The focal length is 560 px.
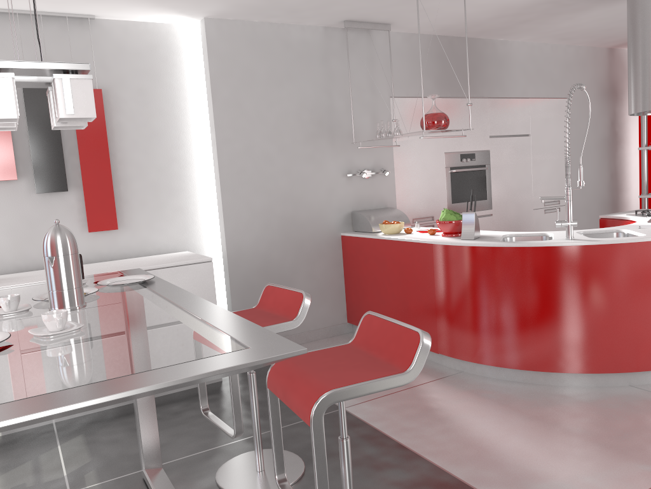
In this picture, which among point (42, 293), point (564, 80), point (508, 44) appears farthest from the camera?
point (564, 80)

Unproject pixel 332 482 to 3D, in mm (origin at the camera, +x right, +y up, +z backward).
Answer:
(30, -1066, -2524)

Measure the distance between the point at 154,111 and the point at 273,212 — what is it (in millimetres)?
1179

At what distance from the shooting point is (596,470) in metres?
2.46

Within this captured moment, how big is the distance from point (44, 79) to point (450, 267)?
2.68 m

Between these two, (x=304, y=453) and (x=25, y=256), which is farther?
(x=25, y=256)

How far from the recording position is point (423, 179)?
17.3 feet

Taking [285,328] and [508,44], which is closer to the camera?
[285,328]

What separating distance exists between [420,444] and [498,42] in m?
4.31

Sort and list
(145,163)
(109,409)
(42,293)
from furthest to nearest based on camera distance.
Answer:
1. (145,163)
2. (109,409)
3. (42,293)

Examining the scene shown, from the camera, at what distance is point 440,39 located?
527cm

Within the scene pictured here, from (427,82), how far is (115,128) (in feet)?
9.17

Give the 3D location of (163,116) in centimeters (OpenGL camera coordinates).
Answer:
(-123, 97, -427)

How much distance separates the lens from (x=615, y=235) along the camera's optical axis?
12.1 feet

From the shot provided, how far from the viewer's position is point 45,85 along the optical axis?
179 cm

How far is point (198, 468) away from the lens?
2.75 m

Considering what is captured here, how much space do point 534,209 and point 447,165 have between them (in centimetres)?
129

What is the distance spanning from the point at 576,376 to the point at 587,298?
493mm

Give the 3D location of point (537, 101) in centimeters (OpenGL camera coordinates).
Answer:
(224, 151, -596)

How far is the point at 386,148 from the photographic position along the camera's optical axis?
5.04 m

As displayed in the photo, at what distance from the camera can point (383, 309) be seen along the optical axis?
4.44 meters

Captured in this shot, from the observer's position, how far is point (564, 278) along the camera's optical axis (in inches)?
130

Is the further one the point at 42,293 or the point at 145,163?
the point at 145,163
